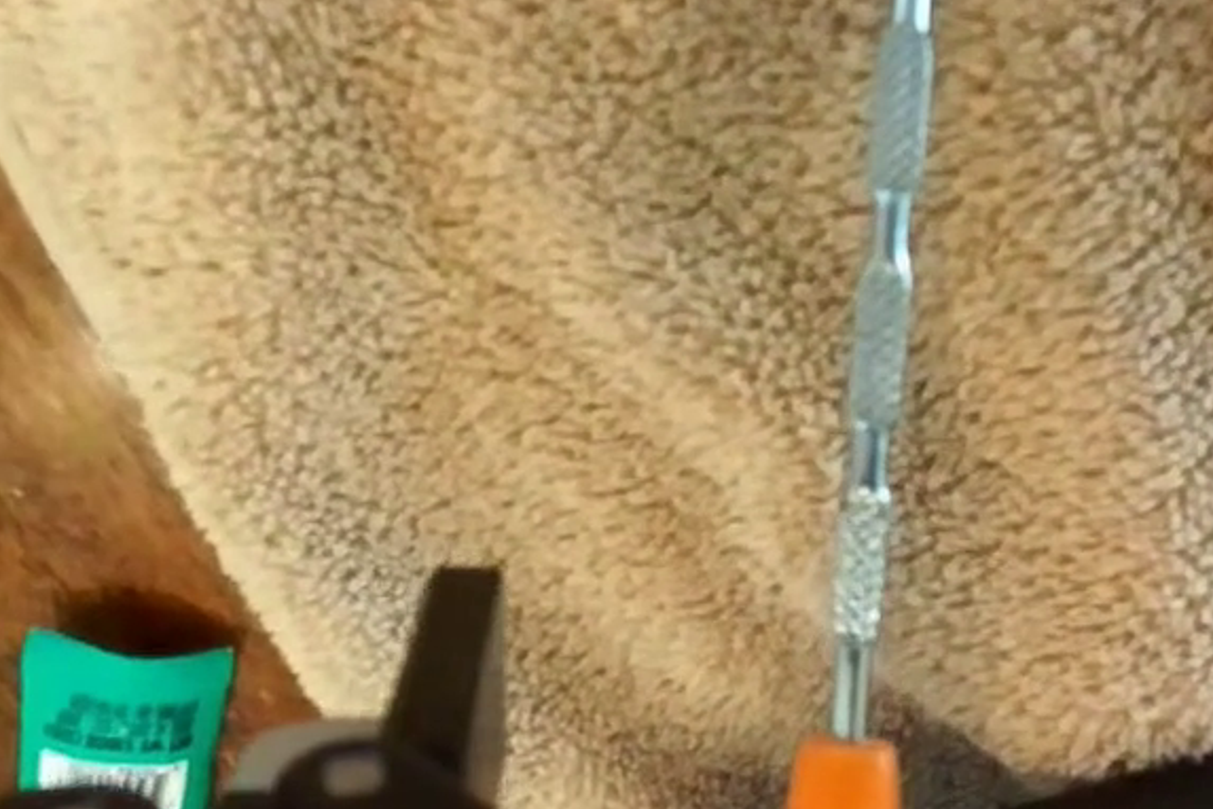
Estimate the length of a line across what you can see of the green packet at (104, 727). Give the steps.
Real span ≈ 3.0 cm
Edges: (20, 719), (218, 740)
Span in pixels = sqrt((218 - 20)^2 + (740 - 719)^2) = 199 px
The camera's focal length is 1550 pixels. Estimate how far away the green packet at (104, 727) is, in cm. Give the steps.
Depth = focal length * real span / span in pixels = 1550 * 3.0 / 199 = 23.4 cm
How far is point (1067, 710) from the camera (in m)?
0.224
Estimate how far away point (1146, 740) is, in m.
0.224
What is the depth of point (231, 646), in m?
0.246
